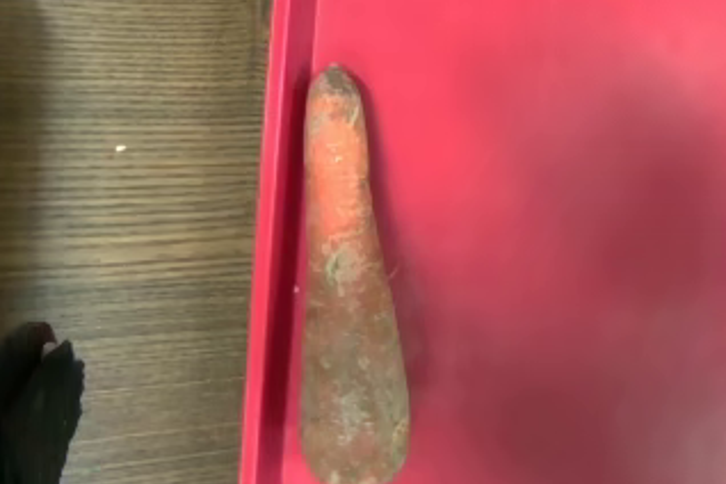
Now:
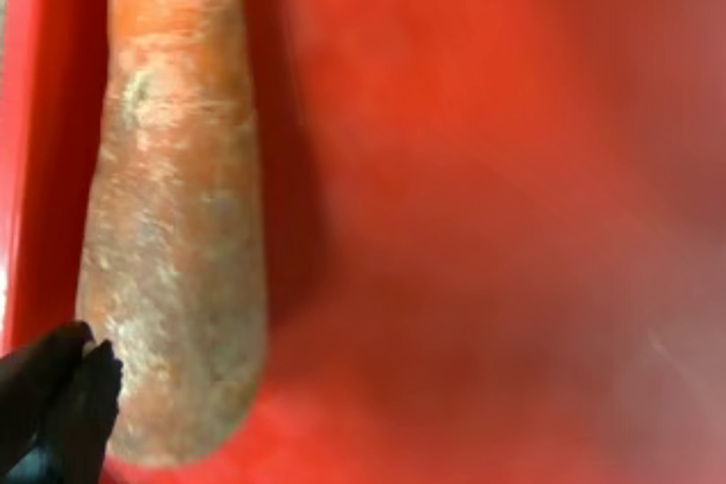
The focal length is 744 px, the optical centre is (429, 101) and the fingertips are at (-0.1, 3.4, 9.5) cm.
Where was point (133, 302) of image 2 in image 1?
[347, 383]
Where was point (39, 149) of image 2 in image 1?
[265, 312]
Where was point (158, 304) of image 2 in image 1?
[361, 382]
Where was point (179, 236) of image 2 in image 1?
[367, 340]
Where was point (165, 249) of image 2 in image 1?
[361, 349]
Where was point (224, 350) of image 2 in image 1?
[396, 405]
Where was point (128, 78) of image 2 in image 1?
[328, 258]
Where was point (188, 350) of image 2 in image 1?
[380, 406]
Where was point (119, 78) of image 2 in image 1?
[322, 259]
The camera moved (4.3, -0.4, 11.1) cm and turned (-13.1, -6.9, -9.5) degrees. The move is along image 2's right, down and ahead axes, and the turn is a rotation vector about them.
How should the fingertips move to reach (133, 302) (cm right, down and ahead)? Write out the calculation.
Match in image 1: (347, 383)
Lens distortion: small
With the camera's turn undone = (347, 383) rotated by (13.1, 6.9, 9.5) degrees = (410, 191)
Disparity in x = 410 - 133 = 277 px
Pixels from centre = 410 - 429 = -19 px
Depth = (focal length · move right - pixels from centre · move ahead) / disparity = (744 · 4.3 - (-19) · 11.1) / 277 = (3199.2 - (-210.9)) / 277 = 3410.1 / 277 = 12.3 cm
Right of the camera = (x - centre x) · depth / focal length = (133 - 429) · 12.3 / 744 = -4.9 cm
Down from the camera = (y - centre y) · depth / focal length = (302 - 101) · 12.3 / 744 = 3.3 cm
Offset = (right, down, depth) - fingertips = (-4.9, 3.3, 12.3) - (-0.1, 3.4, 9.5) = (-4.8, -0.1, 2.8) cm
Between the fingers? no
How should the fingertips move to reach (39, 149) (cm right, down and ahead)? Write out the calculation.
Match in image 1: (265, 312)
Lens distortion: small
With the camera's turn undone = (265, 312) rotated by (13.1, 6.9, 9.5) degrees = (344, 114)
Disparity in x = 344 - 39 = 305 px
Pixels from centre = 344 - 429 = -85 px
Depth = (focal length · move right - pixels from centre · move ahead) / disparity = (744 · 4.3 - (-85) · 11.1) / 305 = (3199.2 - (-943.5)) / 305 = 4142.7 / 305 = 13.6 cm
Right of the camera = (x - centre x) · depth / focal length = (39 - 429) · 13.6 / 744 = -7.1 cm
Down from the camera = (y - centre y) · depth / focal length = (149 - 101) · 13.6 / 744 = 0.9 cm
Offset = (right, down, depth) - fingertips = (-7.1, 0.9, 13.6) - (-0.1, 3.4, 9.5) = (-7.0, -2.5, 4.1) cm
Between the fingers? no
